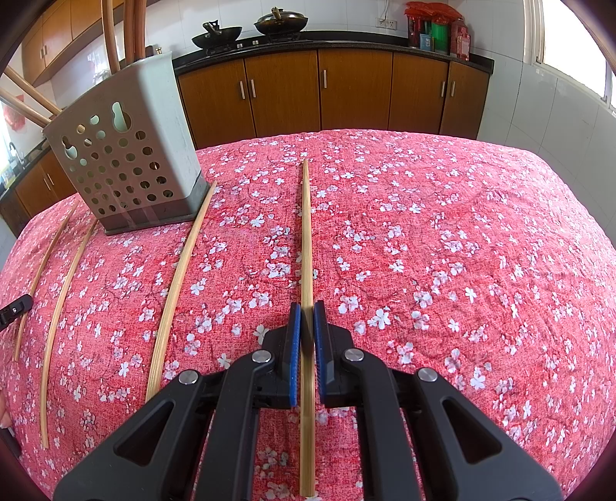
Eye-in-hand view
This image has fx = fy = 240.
How far into the scene is the grey perforated utensil holder at <127, 153>, counting from the camera? Roughly is fine. Reply in plain English.
Answer: The depth is 13 cm.
So which is further, pixel <385, 374> or pixel <196, 243>? Reply in plain English.
Answer: Pixel <196, 243> lies farther out.
What's the depth of pixel <327, 175> in this frame? Roughly is fine. Reply in plain English.
Answer: 22 cm from the camera.
What's the distance between the grey perforated utensil holder at <127, 153> and pixel <240, 374>? Roughly is fine. Reply in plain English.
Answer: About 18 cm.
Can you estimate how far pixel <169, 79> is from pixel <196, 243>? Roughly is fine. Reply in plain English.
Answer: The distance is about 13 cm.
Between pixel <385, 62> and pixel <105, 200>, which is further from where the shot was taken? Reply in plain English.
Answer: Pixel <385, 62> sits farther back.
distance from camera to pixel <240, 374>? Roughly is fine. Reply in plain English.
Answer: Close to 6 cm.
Say whether pixel <169, 79> is located less than 9.5 cm from the camera that shot this. (yes/no)
Answer: No.
